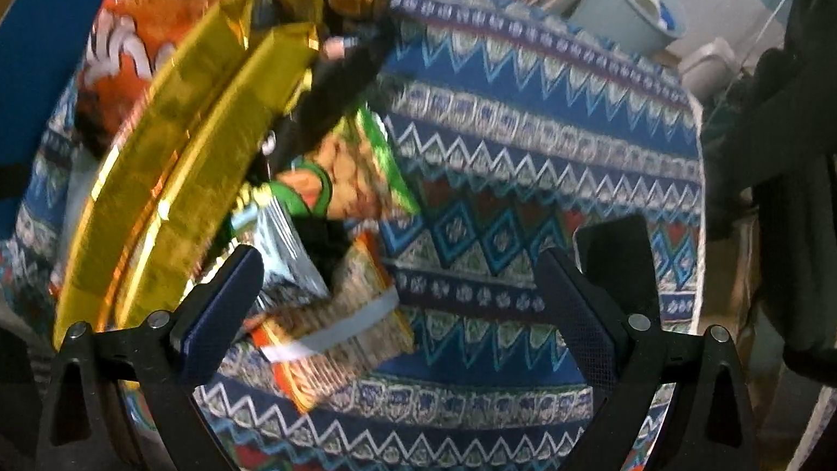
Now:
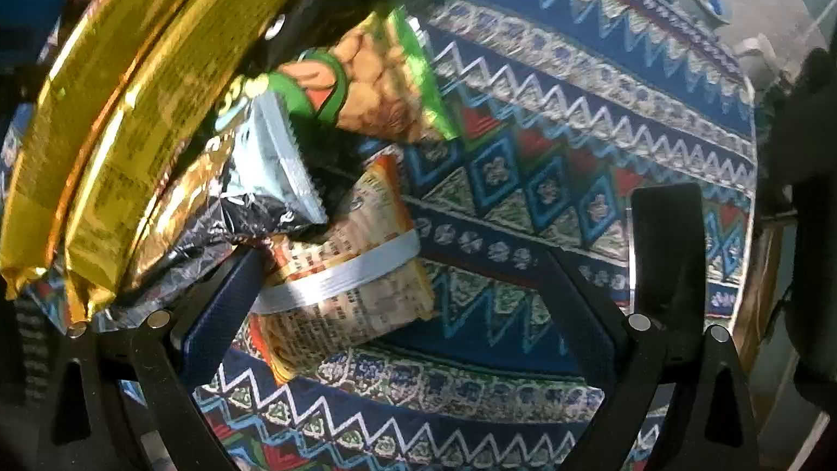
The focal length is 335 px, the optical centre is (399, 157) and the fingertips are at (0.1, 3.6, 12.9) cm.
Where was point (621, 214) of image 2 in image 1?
[569, 249]
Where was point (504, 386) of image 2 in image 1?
[482, 398]
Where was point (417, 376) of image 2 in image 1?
[409, 397]
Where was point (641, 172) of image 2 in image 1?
[586, 212]
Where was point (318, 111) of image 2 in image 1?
[312, 211]
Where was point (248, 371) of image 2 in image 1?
[274, 406]
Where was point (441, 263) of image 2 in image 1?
[418, 307]
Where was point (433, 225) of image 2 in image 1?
[408, 279]
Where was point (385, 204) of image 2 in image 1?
[368, 272]
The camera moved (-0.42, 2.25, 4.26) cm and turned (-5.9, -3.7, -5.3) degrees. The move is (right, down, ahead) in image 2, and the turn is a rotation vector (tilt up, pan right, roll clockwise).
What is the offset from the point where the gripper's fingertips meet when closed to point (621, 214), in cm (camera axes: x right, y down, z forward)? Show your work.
Match in image 1: (569, 249)
Lens distortion: too large to triangulate
Estimated depth ~ 17.2 cm
Right of the camera ~ 13.7 cm
Down from the camera ~ 3.5 cm
From the fingertips = (right, down, depth) - fingertips = (13.7, 3.5, 17.2) - (0.1, 3.6, 12.9) = (13.6, -0.1, 4.3) cm
Between the fingers? no
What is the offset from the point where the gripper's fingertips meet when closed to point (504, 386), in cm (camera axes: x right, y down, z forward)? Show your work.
Match in image 1: (482, 398)
Lens distortion: too large to triangulate
Estimated depth ~ 14.2 cm
Right of the camera ~ 5.6 cm
Down from the camera ~ 12.2 cm
From the fingertips = (right, down, depth) - fingertips = (5.6, 12.2, 14.2) - (0.1, 3.6, 12.9) = (5.5, 8.6, 1.3) cm
Between the fingers? no
